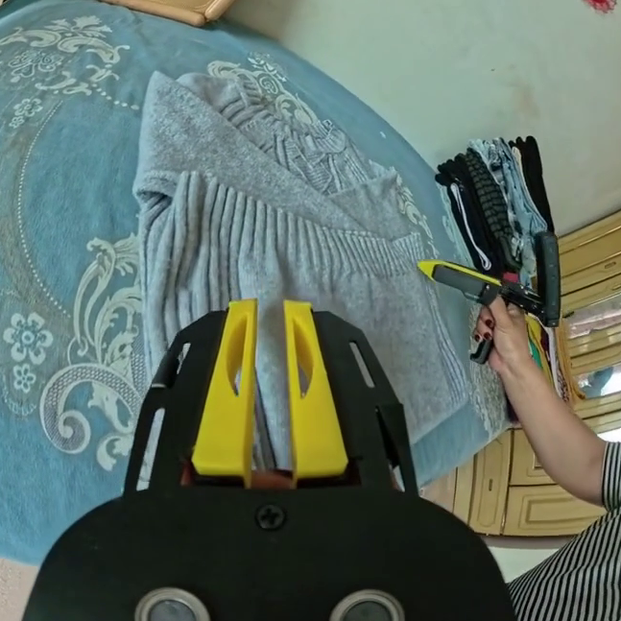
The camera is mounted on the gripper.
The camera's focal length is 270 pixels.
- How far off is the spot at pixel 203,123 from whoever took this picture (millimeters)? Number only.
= 294
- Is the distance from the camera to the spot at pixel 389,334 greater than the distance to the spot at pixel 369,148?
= No.
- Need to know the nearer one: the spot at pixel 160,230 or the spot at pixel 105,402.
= spot at pixel 105,402
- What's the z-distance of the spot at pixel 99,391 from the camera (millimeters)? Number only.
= 179
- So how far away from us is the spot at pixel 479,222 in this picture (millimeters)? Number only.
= 920
